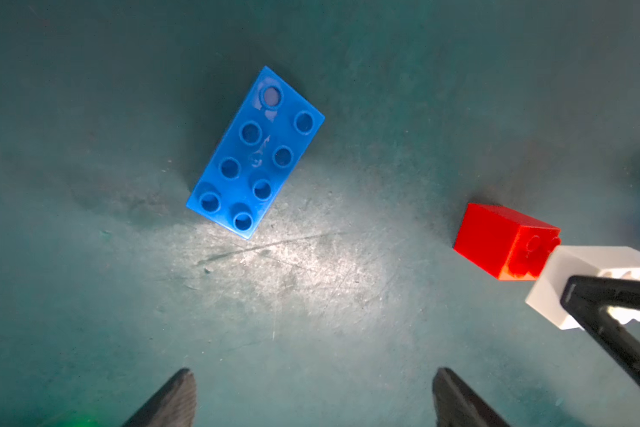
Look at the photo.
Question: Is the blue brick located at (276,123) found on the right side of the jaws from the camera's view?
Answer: No

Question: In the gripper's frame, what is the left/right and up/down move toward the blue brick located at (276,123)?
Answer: You'd move 0.016 m left and 0.071 m up.

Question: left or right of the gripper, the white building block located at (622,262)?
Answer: Right!

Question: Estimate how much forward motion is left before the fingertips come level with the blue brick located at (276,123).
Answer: I'd say 0.063 m.

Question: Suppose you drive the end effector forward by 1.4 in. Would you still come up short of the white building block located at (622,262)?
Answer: Yes

